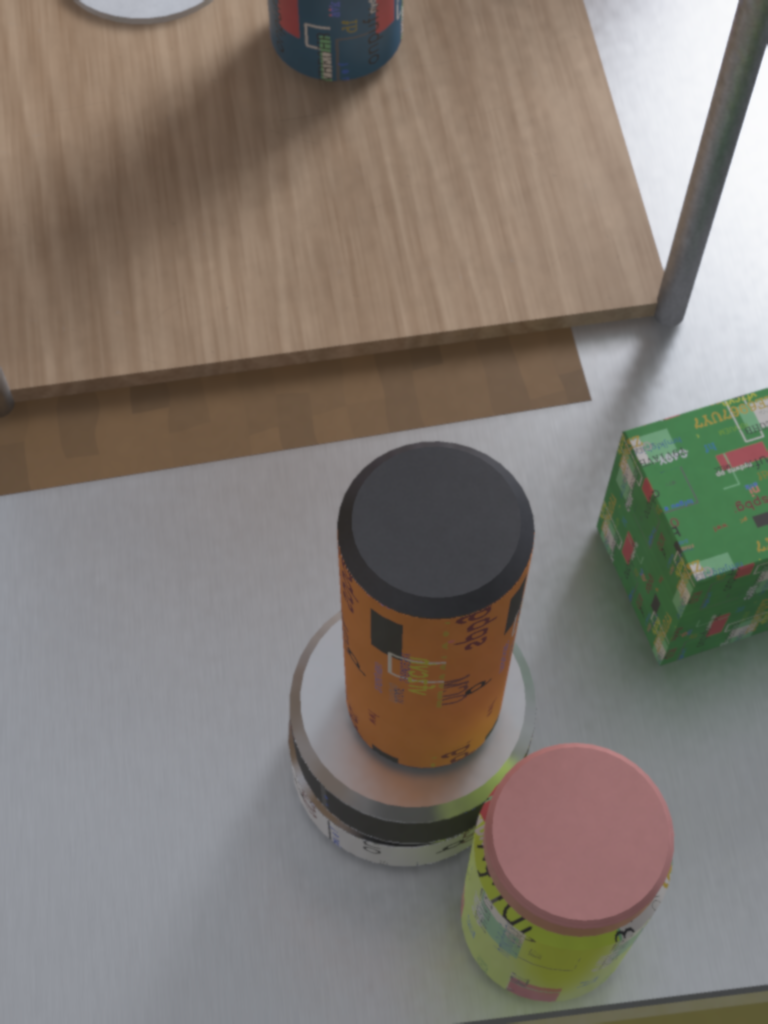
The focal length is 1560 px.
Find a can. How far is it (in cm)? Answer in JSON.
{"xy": [431, 598], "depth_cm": 40.4}
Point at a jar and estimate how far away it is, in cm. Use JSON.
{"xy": [565, 870], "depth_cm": 46.2}
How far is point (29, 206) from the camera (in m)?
0.70
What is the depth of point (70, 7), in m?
0.76
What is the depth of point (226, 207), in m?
0.70
